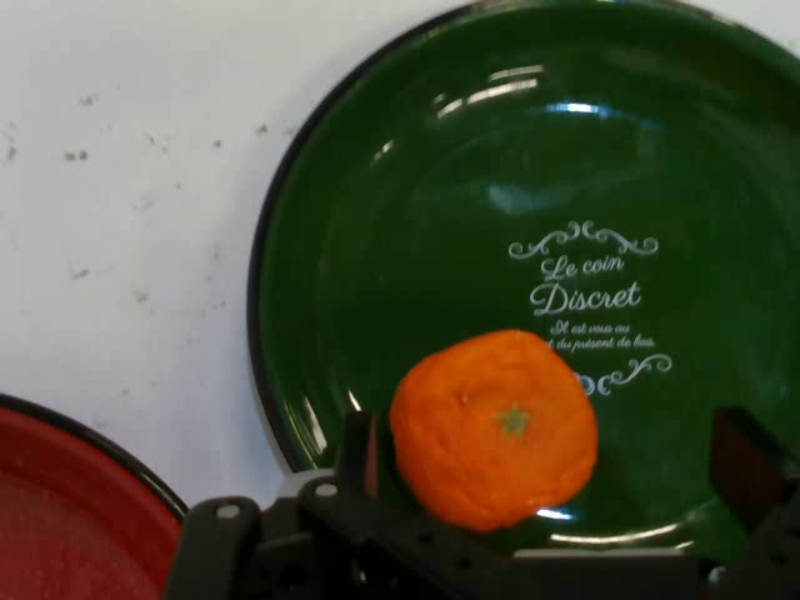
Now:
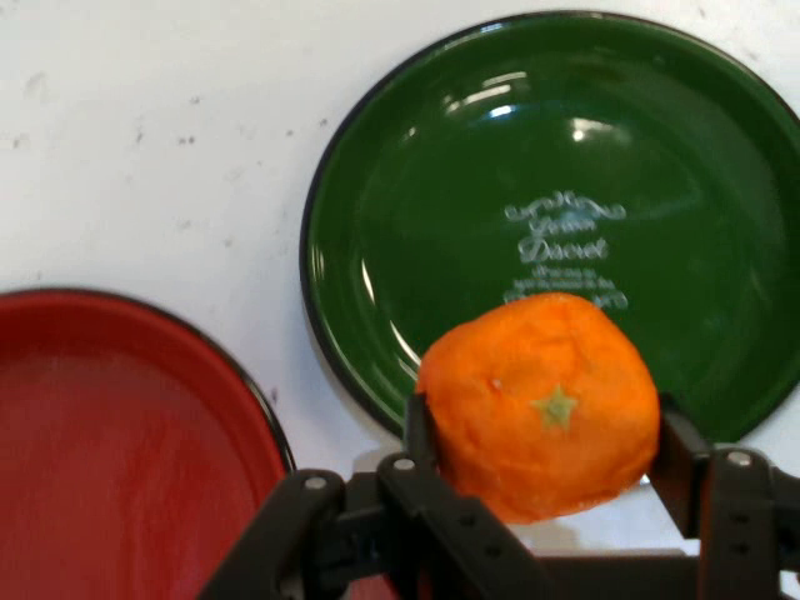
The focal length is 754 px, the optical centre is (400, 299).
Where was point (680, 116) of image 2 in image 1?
[721, 122]
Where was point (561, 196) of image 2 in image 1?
[578, 227]
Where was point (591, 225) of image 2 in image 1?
[617, 264]
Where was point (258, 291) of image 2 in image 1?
[188, 365]
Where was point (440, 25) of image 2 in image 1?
[408, 0]
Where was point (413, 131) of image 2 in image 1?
[387, 147]
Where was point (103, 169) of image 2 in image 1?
out of view
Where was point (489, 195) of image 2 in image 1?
[487, 227]
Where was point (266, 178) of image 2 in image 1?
[190, 207]
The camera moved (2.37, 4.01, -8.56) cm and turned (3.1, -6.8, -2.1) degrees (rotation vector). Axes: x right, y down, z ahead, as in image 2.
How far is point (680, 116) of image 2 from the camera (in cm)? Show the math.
Same point in image 1: (721, 122)
Lens distortion: small
With the camera's turn undone = (721, 122) rotated by (-3.1, 6.8, 2.1) degrees = (835, 169)
Disparity in x = 835 - 680 = 155 px
Pixels from centre = 835 - 400 = 435 px
Depth = (focal length * move right - pixels from centre * move ahead) / disparity = (754 * 2.37 - 435 * (-8.56)) / 155 = (1786.98 - (-3723.6)) / 155 = 5510.58 / 155 = 35.6 cm
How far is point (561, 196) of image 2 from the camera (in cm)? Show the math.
Same point in image 1: (578, 227)
Lens distortion: small
With the camera's turn undone = (578, 227) rotated by (-3.1, 6.8, 2.1) degrees = (677, 275)
Disparity in x = 677 - 561 = 116 px
Pixels from centre = 677 - 400 = 277 px
Depth = (focal length * move right - pixels from centre * move ahead) / disparity = (754 * 2.37 - 277 * (-8.56)) / 116 = (1786.98 - (-2371.12)) / 116 = 4158.1 / 116 = 35.8 cm
